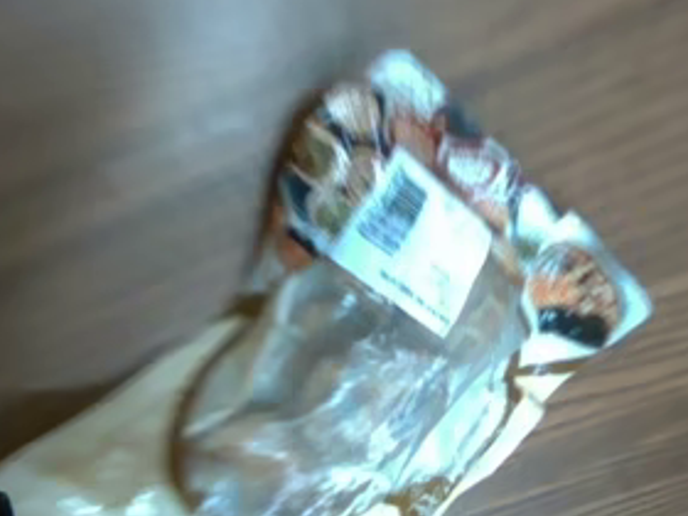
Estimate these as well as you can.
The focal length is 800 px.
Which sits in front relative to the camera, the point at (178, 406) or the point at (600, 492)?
the point at (178, 406)
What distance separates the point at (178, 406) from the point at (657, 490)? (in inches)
8.3in
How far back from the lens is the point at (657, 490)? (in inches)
13.3in
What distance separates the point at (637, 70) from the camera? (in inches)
11.4in
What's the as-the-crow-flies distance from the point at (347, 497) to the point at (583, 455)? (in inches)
4.5in
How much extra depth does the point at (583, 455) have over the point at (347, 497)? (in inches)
2.2in
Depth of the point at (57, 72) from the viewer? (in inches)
9.6in
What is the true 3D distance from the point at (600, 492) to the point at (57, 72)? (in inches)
10.3in
